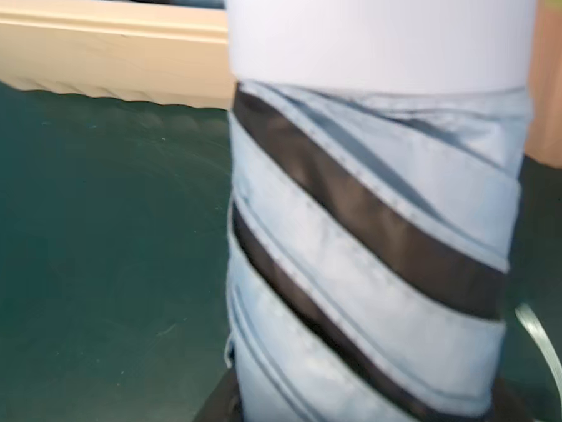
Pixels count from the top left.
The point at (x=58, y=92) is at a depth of 39 cm.
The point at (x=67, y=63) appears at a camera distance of 32 cm.
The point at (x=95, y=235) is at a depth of 35 cm.
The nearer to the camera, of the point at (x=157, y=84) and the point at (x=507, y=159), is the point at (x=507, y=159).
